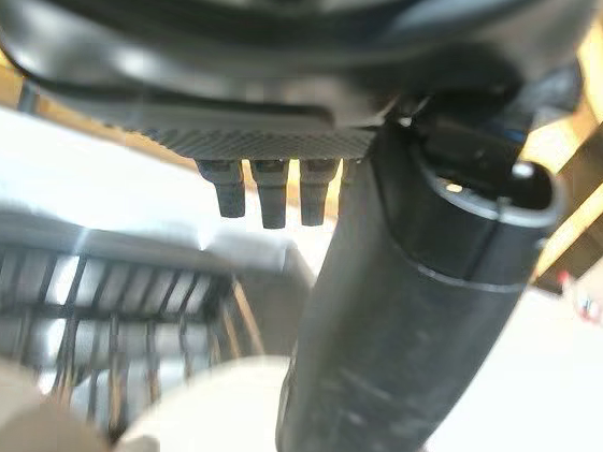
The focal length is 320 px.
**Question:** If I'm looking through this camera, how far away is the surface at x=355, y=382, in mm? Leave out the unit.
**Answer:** 66

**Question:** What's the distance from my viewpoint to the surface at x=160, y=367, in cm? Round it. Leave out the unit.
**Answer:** 30

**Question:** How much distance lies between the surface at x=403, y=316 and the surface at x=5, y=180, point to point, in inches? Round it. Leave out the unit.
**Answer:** 13

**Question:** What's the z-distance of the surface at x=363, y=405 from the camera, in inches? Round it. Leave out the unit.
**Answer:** 3

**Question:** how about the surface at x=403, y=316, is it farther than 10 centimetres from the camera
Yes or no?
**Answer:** no

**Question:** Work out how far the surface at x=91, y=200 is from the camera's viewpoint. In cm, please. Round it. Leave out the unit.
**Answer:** 31

